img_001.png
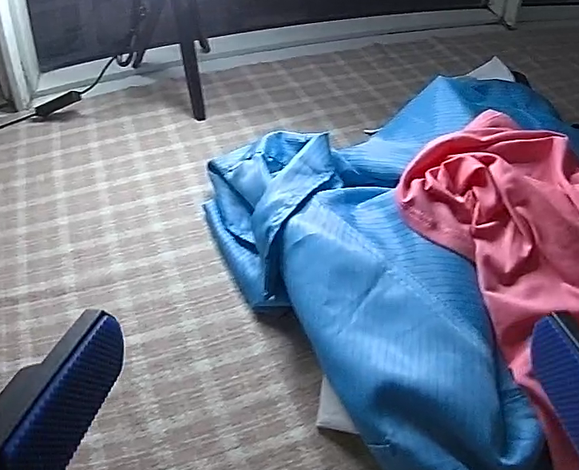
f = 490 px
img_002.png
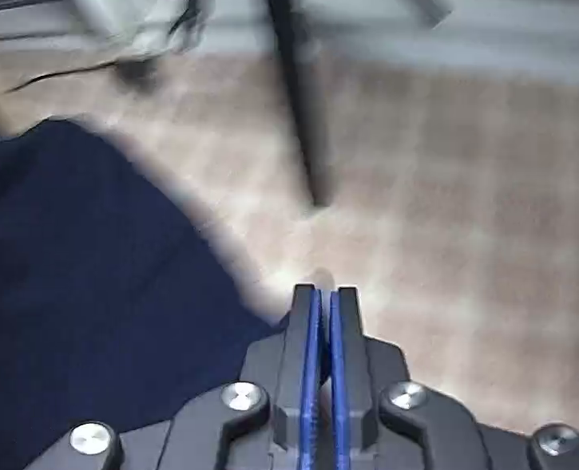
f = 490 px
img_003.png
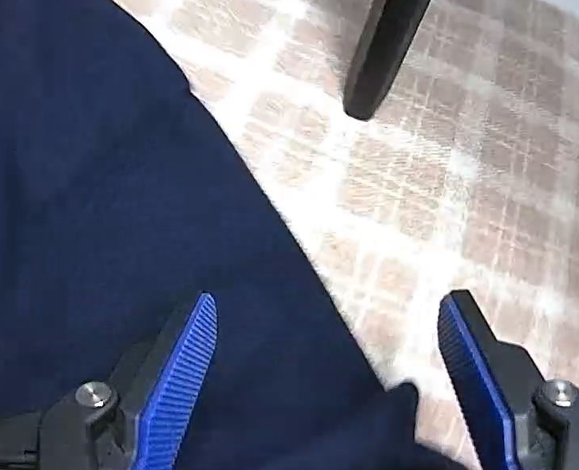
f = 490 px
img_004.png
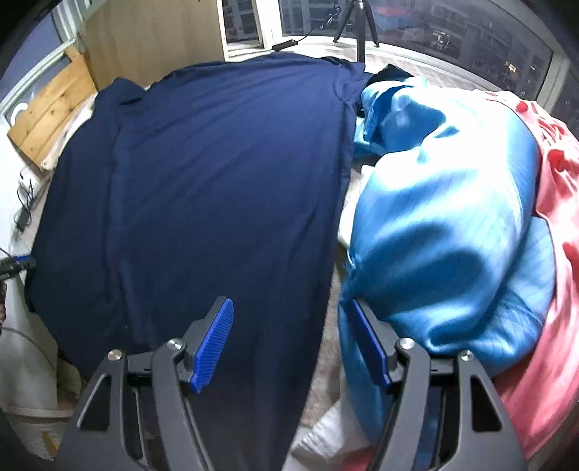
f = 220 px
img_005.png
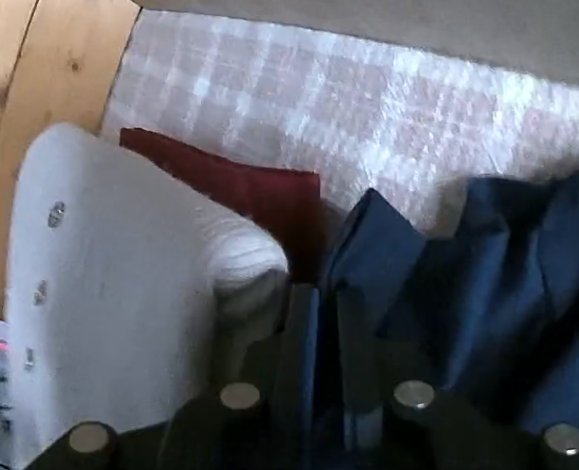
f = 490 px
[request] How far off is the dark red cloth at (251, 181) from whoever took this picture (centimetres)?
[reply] approximately 19.7cm
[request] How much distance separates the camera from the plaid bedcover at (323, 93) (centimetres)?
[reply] approximately 21.0cm
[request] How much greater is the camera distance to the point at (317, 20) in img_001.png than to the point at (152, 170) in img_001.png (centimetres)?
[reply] approximately 24.2cm
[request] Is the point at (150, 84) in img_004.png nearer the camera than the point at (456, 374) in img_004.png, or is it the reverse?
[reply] the point at (456, 374) in img_004.png
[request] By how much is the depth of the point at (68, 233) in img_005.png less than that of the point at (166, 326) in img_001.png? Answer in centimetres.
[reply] 20.4cm
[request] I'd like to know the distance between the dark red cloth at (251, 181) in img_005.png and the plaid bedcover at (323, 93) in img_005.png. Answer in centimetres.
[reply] approximately 5.3cm
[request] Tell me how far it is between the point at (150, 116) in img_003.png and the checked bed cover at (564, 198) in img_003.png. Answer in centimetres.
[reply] approximately 17.4cm
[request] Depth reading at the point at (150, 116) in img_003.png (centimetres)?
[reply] approximately 17.0cm
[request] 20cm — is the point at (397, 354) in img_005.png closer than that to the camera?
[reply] yes
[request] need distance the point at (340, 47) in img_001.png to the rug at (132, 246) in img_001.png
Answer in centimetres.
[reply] approximately 49.0cm
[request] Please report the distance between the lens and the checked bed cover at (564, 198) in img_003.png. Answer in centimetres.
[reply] approximately 19.1cm
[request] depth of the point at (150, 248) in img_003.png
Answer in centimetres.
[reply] approximately 15.5cm
